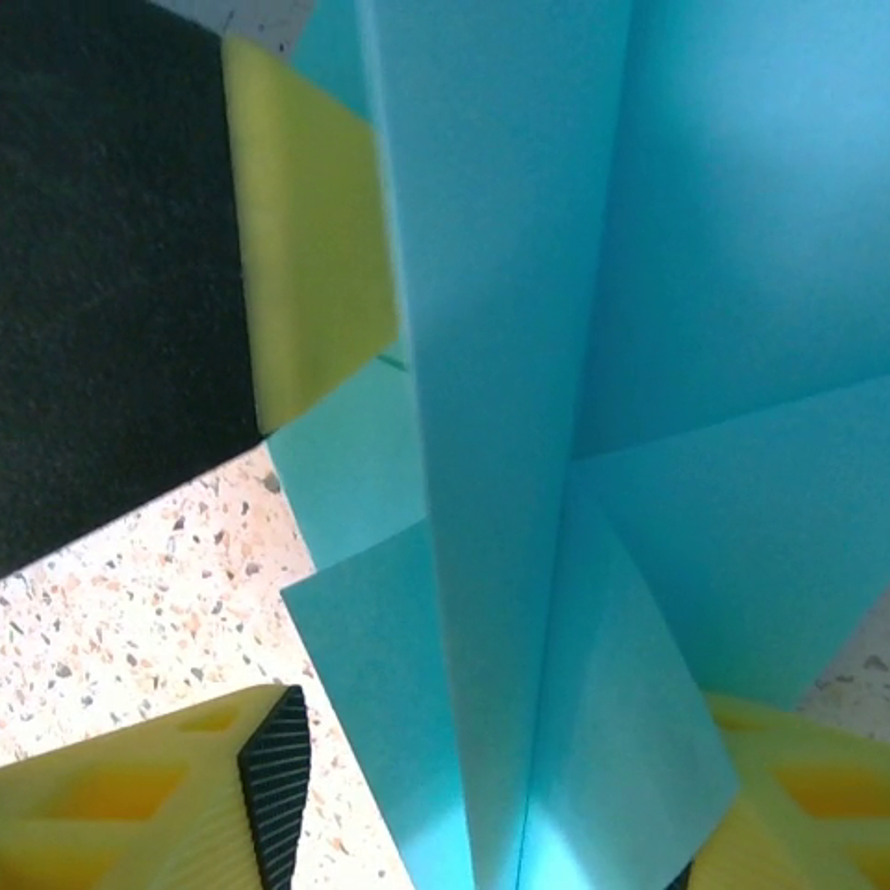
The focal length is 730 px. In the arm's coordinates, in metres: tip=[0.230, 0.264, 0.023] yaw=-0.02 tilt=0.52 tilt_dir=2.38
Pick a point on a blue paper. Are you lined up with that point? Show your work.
Blue paper: at (377, 659)
Where the gripper would land: (471, 722)
Offset right in the picture ≈ -0.008 m
Offset up in the picture ≈ 0.010 m
Picture right, in the arm's axes = (cos(yaw), sin(yaw)) = (cos(-0.02), sin(-0.02)) = (1.000, -0.020)
Picture up, in the arm's axes = (-sin(yaw), cos(yaw)) = (0.020, 1.000)
Move = offset right * picture right + offset up * picture up = -0.008 * (1.000, -0.020) + 0.010 * (0.020, 1.000) = (-0.008, 0.010) m
Target = tip + move = (0.230, 0.264) + (-0.008, 0.010) = (0.222, 0.274) m
Length of the move = sqrt((-0.008)^2 + 0.010^2) = 0.013 m
Lined up (within 0.02 m)? 0.013 < 0.02, so yes
